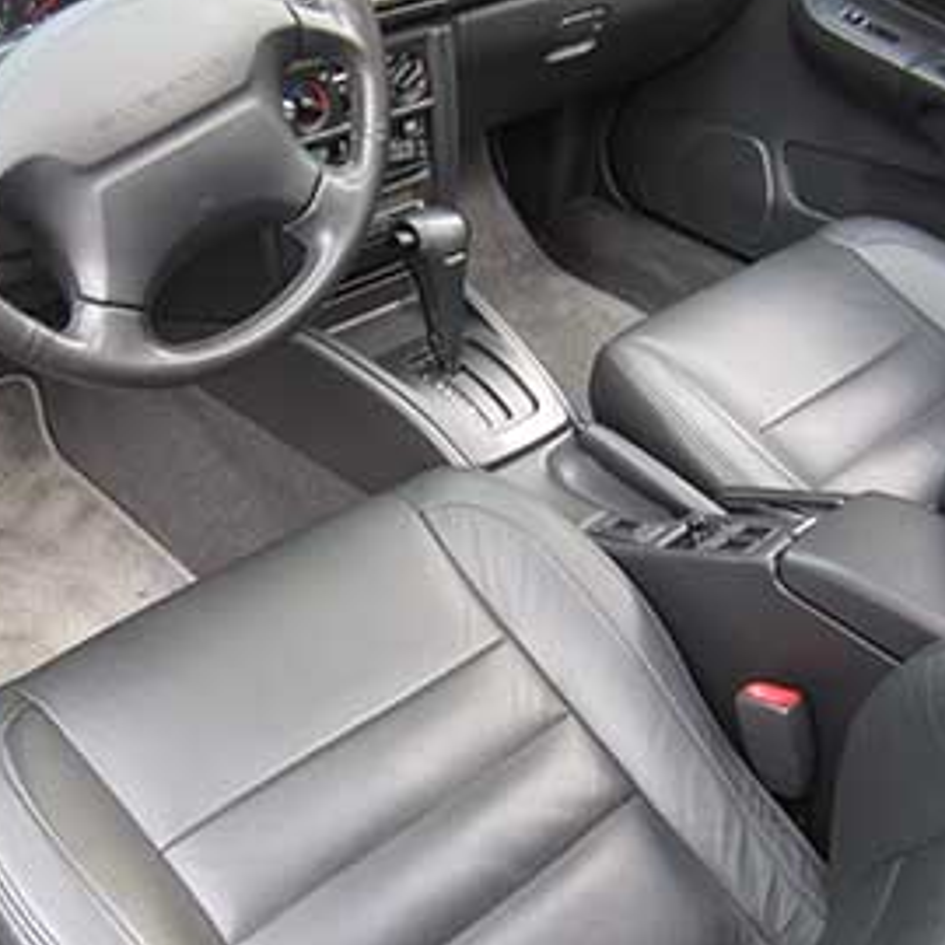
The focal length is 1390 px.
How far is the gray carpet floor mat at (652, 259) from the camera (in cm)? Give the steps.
Opposite edges: (556, 207), (716, 282)
Actual size ~ 31.2 cm
Size in the image = sqrt((716 - 556)**2 + (282 - 207)**2) = 177 px
Distance from the camera = focal length * actual size / size in the image = 1390 * 31.2 / 177 = 245.0 cm
